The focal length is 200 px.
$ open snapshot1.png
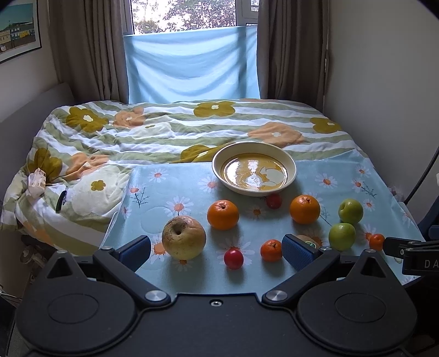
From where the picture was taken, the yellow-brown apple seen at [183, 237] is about 30cm away.
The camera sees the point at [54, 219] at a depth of 67cm.
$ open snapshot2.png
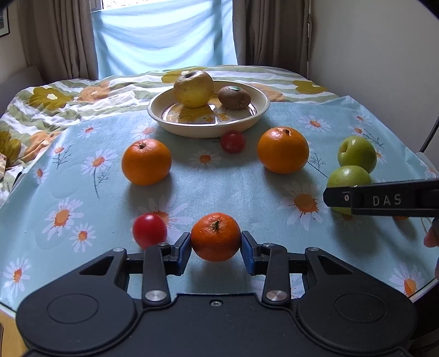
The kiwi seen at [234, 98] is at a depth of 32cm.
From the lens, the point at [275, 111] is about 35cm away.
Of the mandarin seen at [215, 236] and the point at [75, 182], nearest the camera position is the mandarin seen at [215, 236].
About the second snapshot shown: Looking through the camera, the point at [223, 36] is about 127cm away.
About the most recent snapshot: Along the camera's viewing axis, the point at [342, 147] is 22cm out.
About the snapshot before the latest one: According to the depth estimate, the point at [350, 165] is 51cm from the camera.
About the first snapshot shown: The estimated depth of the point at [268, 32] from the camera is 115cm.
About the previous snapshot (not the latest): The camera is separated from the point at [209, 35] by 130cm.
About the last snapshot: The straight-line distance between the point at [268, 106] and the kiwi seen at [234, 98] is 6cm.
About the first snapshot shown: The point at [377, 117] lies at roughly 84cm from the camera.
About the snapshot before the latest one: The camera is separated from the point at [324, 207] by 40cm.
